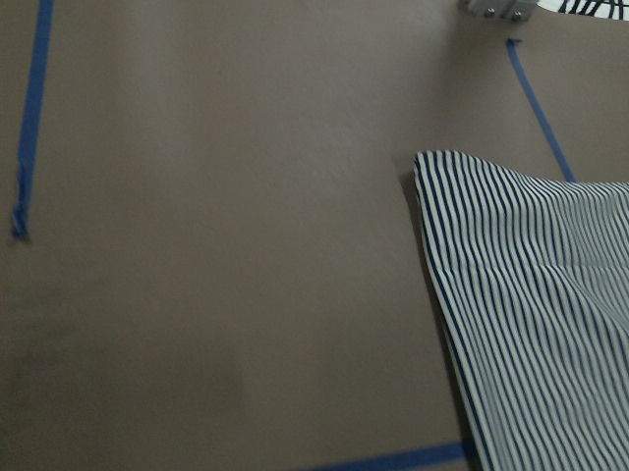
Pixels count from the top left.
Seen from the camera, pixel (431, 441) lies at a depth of 10.0 inches.
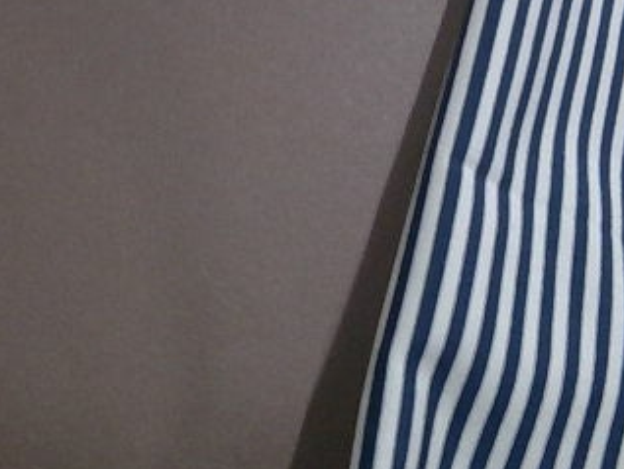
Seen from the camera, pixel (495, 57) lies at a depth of 8.0 inches.
